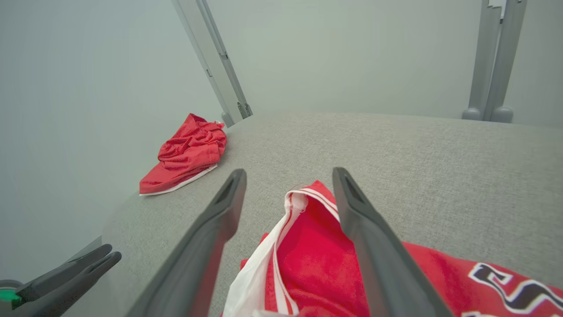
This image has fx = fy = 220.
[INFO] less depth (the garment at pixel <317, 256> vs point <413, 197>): The garment at pixel <317, 256>.
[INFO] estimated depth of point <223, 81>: 111 centimeters.
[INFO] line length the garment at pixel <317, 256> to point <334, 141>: 21 centimeters.
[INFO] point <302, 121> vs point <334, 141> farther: Point <302, 121>.
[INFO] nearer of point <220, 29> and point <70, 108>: Point <70, 108>.
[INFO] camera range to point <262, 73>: 97 centimeters.
